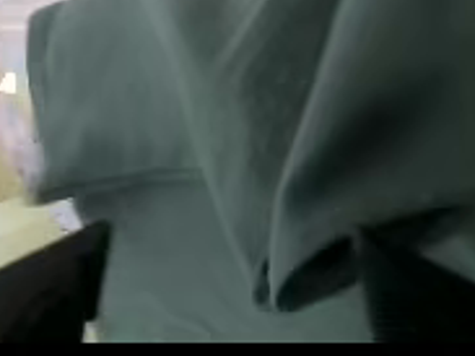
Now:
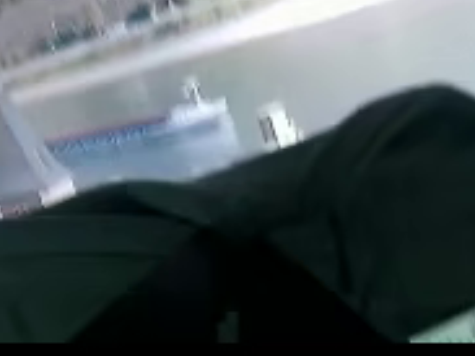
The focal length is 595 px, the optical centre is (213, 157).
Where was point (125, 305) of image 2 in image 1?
on the gripper
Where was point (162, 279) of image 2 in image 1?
on the gripper
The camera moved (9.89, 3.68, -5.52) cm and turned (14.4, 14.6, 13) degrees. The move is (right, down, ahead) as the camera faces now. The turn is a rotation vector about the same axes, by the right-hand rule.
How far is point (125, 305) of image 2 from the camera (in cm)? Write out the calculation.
Match in image 1: it moves with the camera, so can't triangulate
Depth ≈ 10.9 cm
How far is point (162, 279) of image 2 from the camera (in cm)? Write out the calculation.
Match in image 1: it moves with the camera, so can't triangulate
Depth ≈ 12.2 cm
